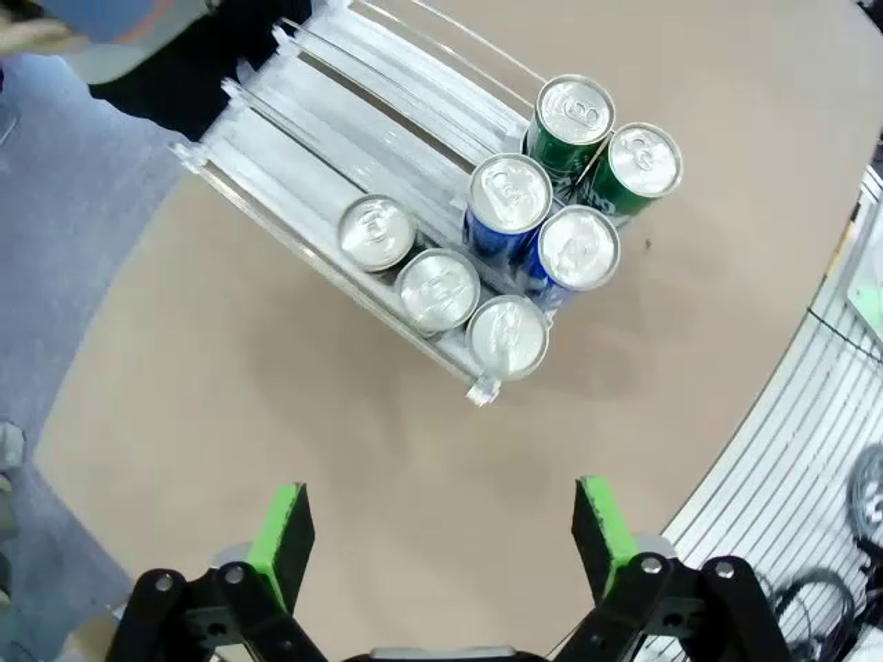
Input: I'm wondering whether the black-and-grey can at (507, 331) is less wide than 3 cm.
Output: No.
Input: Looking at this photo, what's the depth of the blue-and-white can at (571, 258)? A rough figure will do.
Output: I'd estimate 29 cm.
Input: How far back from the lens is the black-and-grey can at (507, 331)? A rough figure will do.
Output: Approximately 31 cm.
